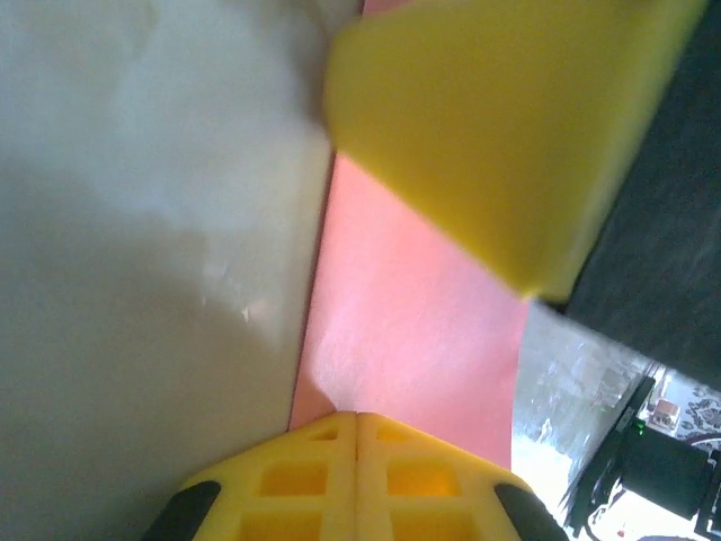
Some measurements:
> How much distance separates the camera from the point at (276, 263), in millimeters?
about 69 mm
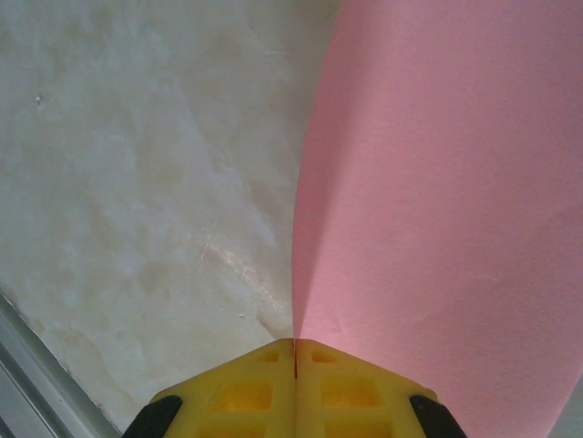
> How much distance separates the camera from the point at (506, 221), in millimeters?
about 103 mm
